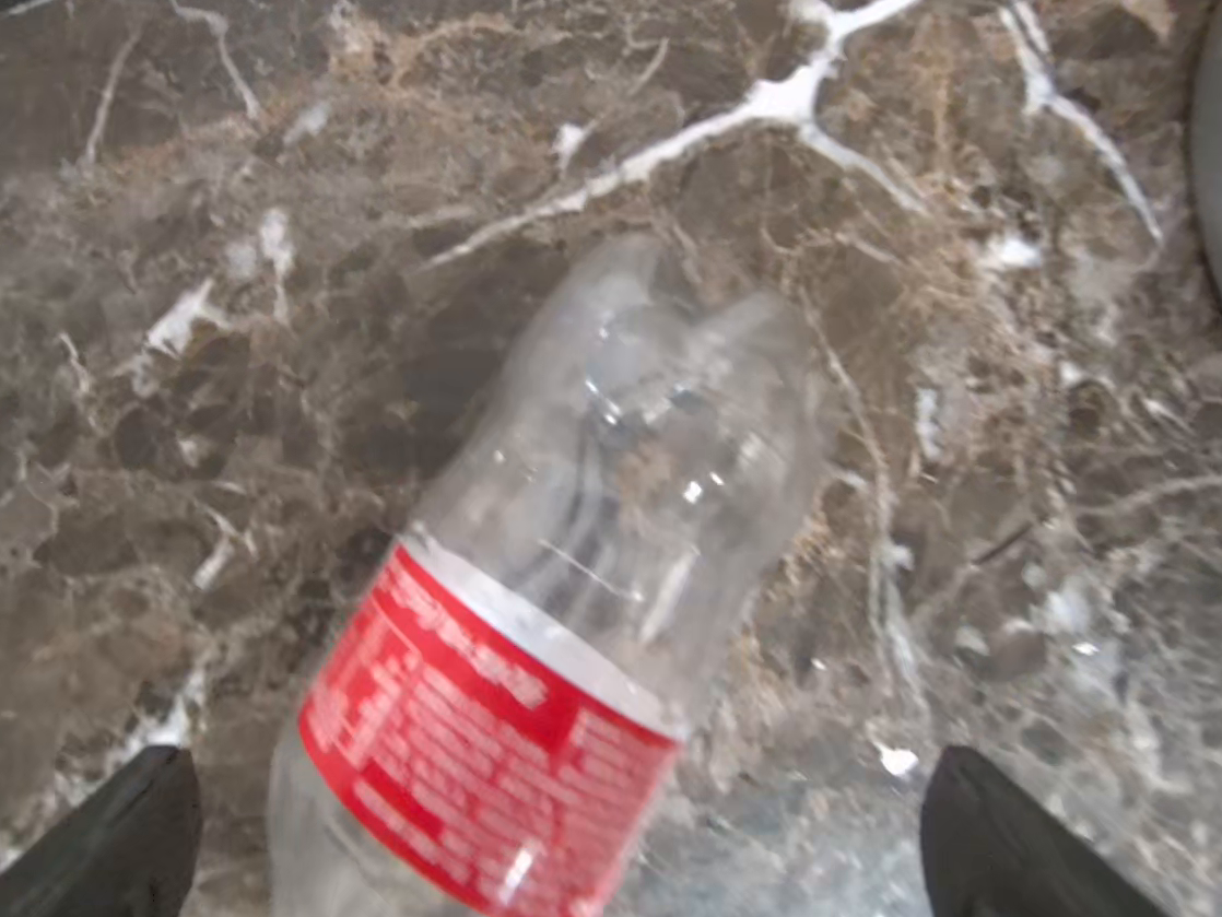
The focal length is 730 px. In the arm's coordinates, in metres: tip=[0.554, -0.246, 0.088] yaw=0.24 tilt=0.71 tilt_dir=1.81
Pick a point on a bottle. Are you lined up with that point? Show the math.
Bottle: at (514, 683)
Spot straight below the gripper: (553, 775)
Offset right in the picture ≈ -0.005 m
Offset up in the picture ≈ 0.012 m
Picture right, in the arm's axes = (cos(yaw), sin(yaw)) = (cos(0.24), sin(0.24)) = (0.971, 0.238)
Picture up, in the arm's axes = (-sin(yaw), cos(yaw)) = (-0.238, 0.971)
Move = offset right × picture right + offset up × picture up = -0.005 × (0.971, 0.238) + 0.012 × (-0.238, 0.971) = (-0.008, 0.010) m
Target = tip + move = (0.554, -0.246) + (-0.008, 0.010) = (0.546, -0.236) m
Length of the move = √((-0.008)² + 0.010²) = 0.013 m
Lined up (within 0.02 m)? 0.013 < 0.02, so yes
